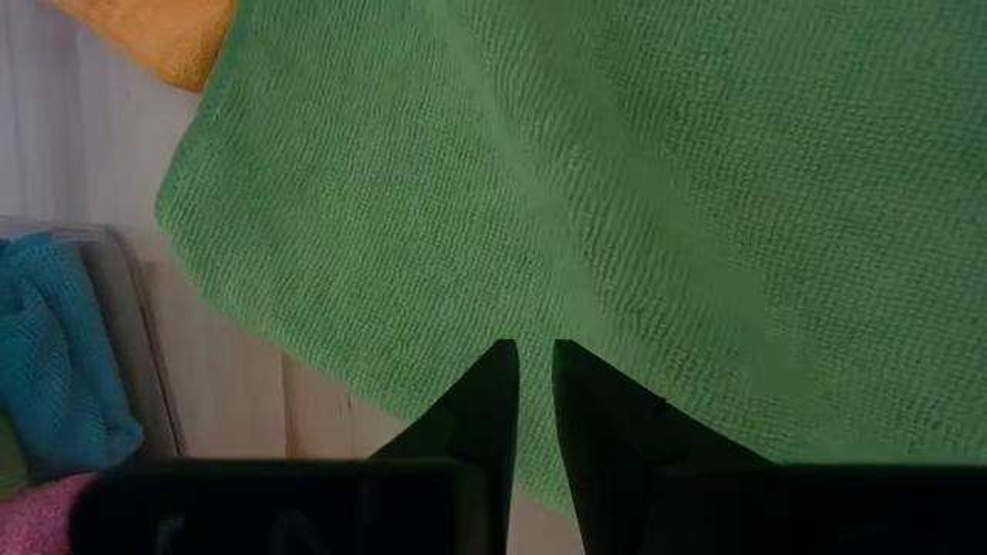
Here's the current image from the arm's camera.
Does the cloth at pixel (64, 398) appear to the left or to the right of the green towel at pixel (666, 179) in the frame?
left
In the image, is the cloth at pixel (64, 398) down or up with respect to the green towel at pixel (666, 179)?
down
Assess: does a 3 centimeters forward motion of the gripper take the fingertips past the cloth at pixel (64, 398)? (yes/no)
no
